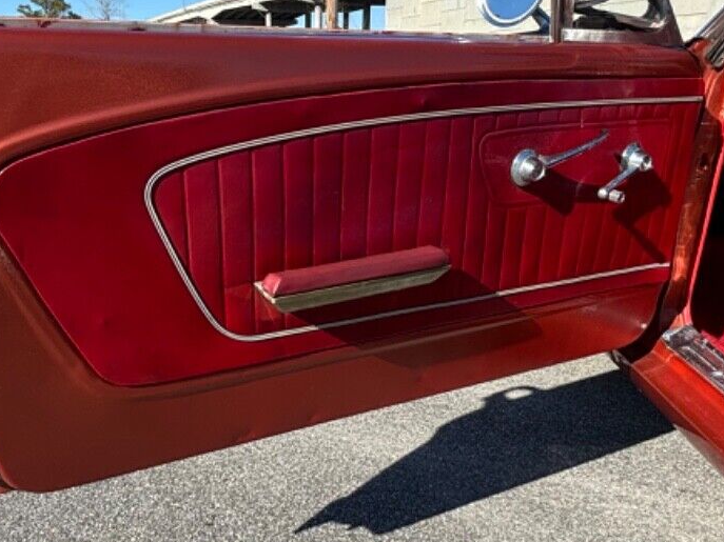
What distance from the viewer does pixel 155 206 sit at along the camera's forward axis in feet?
3.80

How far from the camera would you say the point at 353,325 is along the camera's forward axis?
1.39 m

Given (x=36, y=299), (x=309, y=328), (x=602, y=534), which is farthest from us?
(x=602, y=534)

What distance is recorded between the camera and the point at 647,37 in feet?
5.70

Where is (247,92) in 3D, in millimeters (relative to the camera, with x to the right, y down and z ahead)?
(-198, -302, 1184)

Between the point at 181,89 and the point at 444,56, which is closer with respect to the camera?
the point at 181,89

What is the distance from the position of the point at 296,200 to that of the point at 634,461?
1.83 meters

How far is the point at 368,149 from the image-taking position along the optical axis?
4.26ft

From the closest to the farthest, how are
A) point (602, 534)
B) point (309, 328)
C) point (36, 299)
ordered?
point (36, 299)
point (309, 328)
point (602, 534)

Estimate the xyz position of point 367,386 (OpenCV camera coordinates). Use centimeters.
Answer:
(0, 24, 147)

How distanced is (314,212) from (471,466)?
1.46 meters

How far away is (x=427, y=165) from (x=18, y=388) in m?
0.84

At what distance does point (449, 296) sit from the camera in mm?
1485

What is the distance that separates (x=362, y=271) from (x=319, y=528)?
109 centimetres

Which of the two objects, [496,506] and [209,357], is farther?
[496,506]

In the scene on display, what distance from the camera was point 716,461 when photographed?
62.9 inches

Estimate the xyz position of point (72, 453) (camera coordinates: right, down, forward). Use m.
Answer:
(-0.53, 0.33, 1.24)

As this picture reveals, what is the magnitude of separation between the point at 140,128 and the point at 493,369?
0.95 meters

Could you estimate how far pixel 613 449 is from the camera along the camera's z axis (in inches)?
103

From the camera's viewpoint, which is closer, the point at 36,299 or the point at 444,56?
the point at 36,299

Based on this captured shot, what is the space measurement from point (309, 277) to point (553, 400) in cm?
199

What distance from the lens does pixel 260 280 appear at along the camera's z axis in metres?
1.27

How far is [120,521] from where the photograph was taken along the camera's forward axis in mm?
2066
